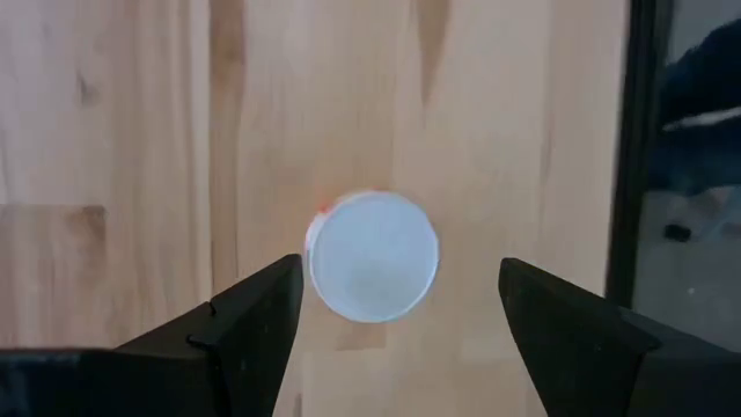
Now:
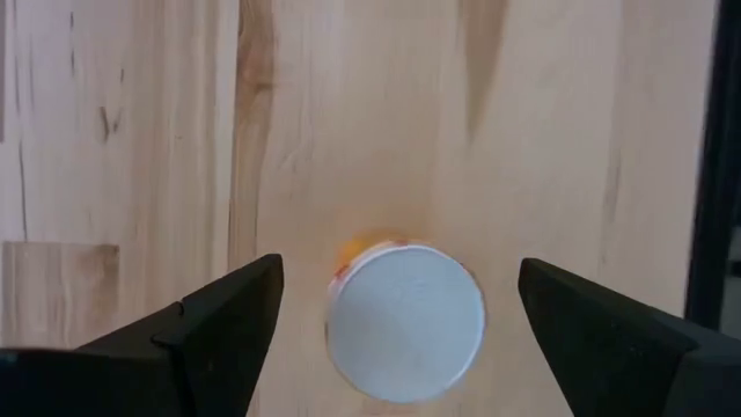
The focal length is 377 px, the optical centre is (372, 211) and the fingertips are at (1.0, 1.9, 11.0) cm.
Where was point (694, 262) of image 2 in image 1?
[613, 228]
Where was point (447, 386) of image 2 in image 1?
[410, 307]
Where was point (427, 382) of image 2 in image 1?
[393, 305]
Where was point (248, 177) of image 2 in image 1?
[225, 142]
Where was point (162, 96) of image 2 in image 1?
[139, 62]
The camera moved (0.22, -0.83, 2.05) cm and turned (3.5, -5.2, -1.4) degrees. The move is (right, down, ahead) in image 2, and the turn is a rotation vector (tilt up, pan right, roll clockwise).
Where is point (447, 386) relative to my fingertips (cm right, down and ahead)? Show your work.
In image 1: (410, 307)
Lens distortion: small
Without the rotation = (410, 307) rotated by (-3.5, 5.2, 1.4) degrees = (443, 335)
Parallax in y = 335 - 386 = -51 px
Pixels from centre = 335 - 211 = 124 px
Depth = (focal length · move down - pixels from centre · move ahead) / parallax = (377 · (-0.83) - 124 · 2.05) / (-51) = (-312.91 - 254.2) / (-51) = -567.11 / (-51) = 11.1 cm
Right of the camera = (x - centre x) · depth / focal length = (447 - 372) · 11.1 / 377 = 2.2 cm
Down from the camera = (y - centre y) · depth / focal length = (386 - 211) · 11.1 / 377 = 5.2 cm
From the fingertips = (right, down, depth) - fingertips = (2.2, 5.2, 11.1) - (1.0, 1.9, 11.0) = (1.2, 3.3, 0.1) cm
Between the fingers? no
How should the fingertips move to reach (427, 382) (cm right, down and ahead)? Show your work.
In image 1: (393, 305)
Lens distortion: small
Without the rotation = (393, 305) rotated by (-3.5, 5.2, 1.4) degrees = (426, 332)
Parallax in y = 332 - 382 = -50 px
Pixels from centre = 332 - 211 = 121 px
Depth = (focal length · move down - pixels from centre · move ahead) / parallax = (377 · (-0.83) - 121 · 2.05) / (-50) = (-312.91 - 248.05) / (-50) = -560.96 / (-50) = 11.2 cm
Right of the camera = (x - centre x) · depth / focal length = (427 - 372) · 11.2 / 377 = 1.6 cm
Down from the camera = (y - centre y) · depth / focal length = (382 - 211) · 11.2 / 377 = 5.1 cm
From the fingertips = (right, down, depth) - fingertips = (1.6, 5.1, 11.2) - (1.0, 1.9, 11.0) = (0.6, 3.2, 0.2) cm
Between the fingers? no
